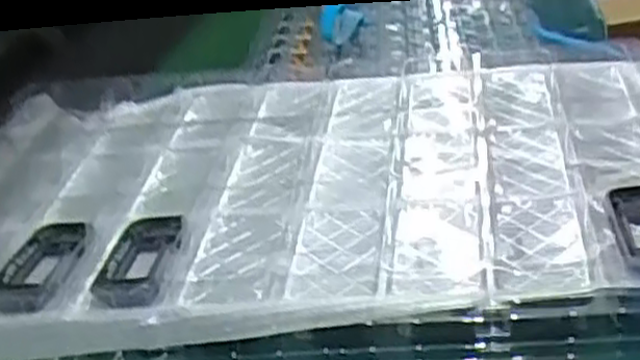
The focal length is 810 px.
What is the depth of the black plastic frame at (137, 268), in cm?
45.6
